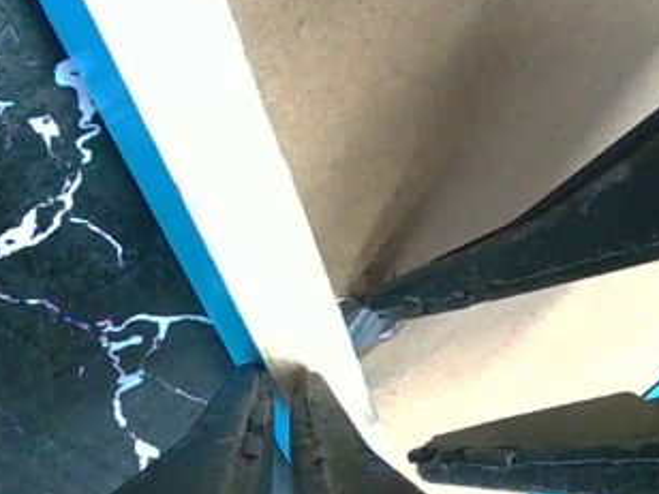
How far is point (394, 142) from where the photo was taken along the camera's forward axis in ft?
0.50

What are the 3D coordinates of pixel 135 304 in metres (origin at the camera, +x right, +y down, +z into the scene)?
(-0.030, 0.009, 0.143)

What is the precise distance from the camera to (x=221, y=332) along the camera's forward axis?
0.14m

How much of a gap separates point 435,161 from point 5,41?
0.08 metres

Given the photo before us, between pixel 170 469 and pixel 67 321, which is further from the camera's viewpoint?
pixel 67 321

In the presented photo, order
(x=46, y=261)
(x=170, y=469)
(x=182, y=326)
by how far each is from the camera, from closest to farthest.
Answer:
1. (x=170, y=469)
2. (x=46, y=261)
3. (x=182, y=326)

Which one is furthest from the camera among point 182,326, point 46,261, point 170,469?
point 182,326

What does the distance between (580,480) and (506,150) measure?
6.2 cm

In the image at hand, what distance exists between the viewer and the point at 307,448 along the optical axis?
0.11 m

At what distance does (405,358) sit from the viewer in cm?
19.1

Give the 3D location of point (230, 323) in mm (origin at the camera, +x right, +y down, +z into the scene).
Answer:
(-15, 12, 142)

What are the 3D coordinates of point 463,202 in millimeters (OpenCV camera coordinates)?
(24, -8, 172)

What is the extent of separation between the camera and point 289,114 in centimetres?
13.4

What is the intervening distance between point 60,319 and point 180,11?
5.2cm

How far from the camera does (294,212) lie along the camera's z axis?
133mm

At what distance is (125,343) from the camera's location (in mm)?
146

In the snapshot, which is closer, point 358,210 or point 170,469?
point 170,469

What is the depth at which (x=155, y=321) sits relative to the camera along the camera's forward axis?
0.485ft

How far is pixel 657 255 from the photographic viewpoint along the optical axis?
121mm

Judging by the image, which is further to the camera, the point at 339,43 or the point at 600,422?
the point at 600,422

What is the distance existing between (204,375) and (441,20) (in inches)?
2.85

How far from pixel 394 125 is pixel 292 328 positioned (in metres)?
0.04

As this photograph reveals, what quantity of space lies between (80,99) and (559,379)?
0.16 metres
